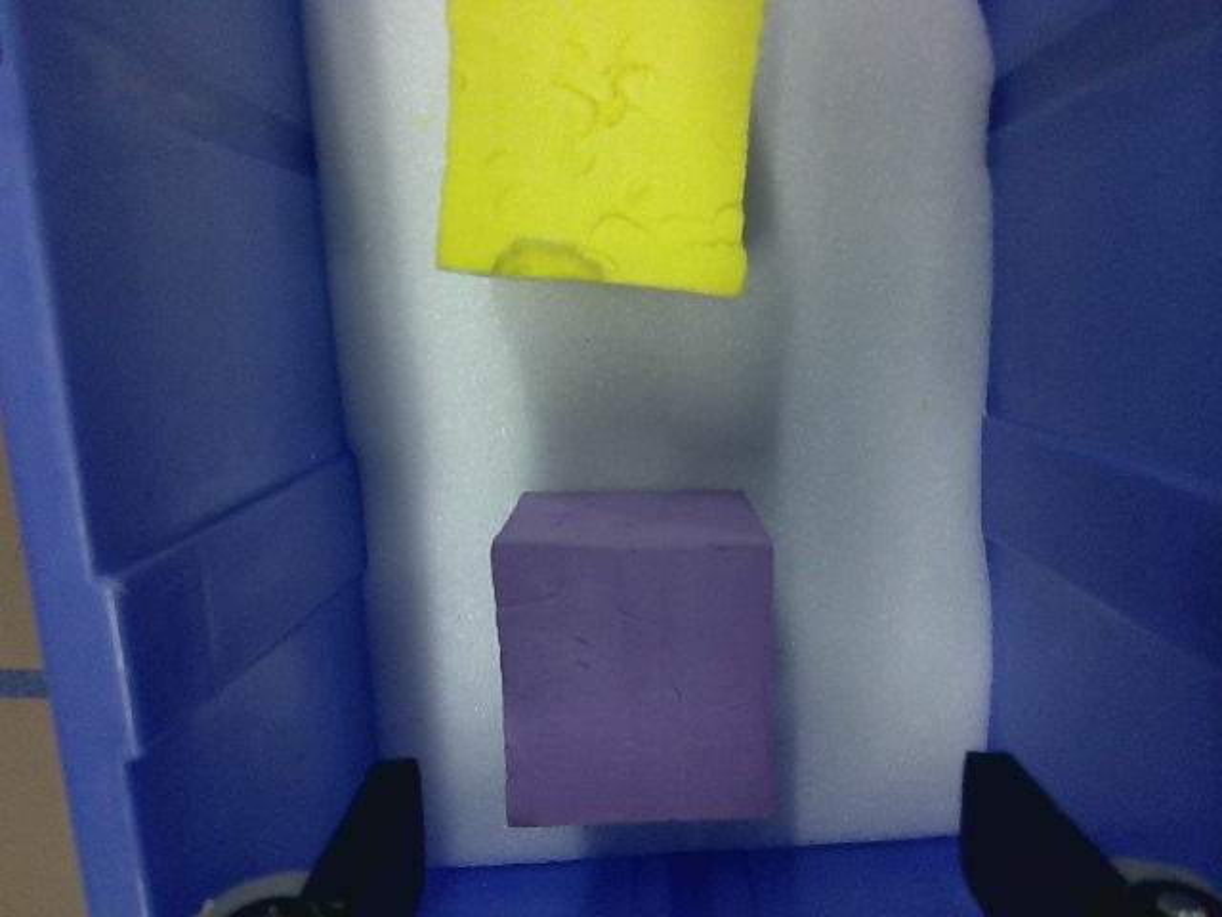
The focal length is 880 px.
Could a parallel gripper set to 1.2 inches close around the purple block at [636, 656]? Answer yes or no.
No.

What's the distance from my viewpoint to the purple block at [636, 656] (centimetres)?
Roughly 18.2 centimetres from the viewpoint.

